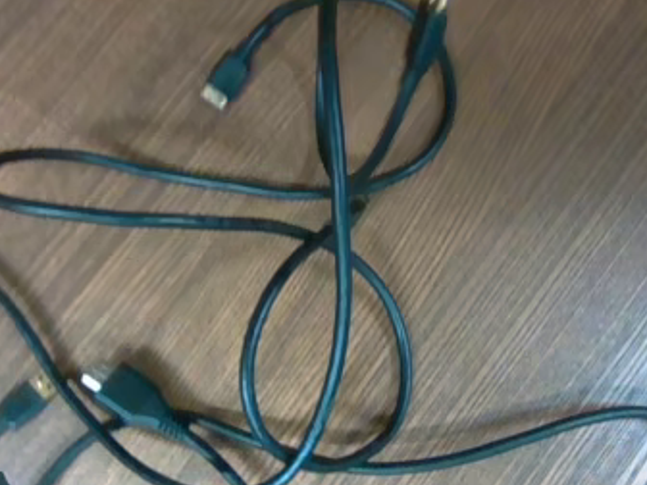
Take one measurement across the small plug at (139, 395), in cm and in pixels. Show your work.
Physical span ≈ 2.1 cm
Edges: (118, 417), (152, 383)
Span in pixels = √((152 − 118)² + (417 − 383)²) = 48 px
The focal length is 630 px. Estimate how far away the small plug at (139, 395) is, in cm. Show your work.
Depth = focal length × physical span ÷ span in pixels = 630 × 2.1 ÷ 48 = 27.6 cm
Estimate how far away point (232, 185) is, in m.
0.308
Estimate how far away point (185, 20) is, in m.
0.327
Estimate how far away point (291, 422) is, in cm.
29.1
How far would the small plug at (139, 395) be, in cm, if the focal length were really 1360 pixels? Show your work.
Depth = focal length × physical span ÷ span in pixels = 1360 × 2.1 ÷ 48 = 59.5 cm
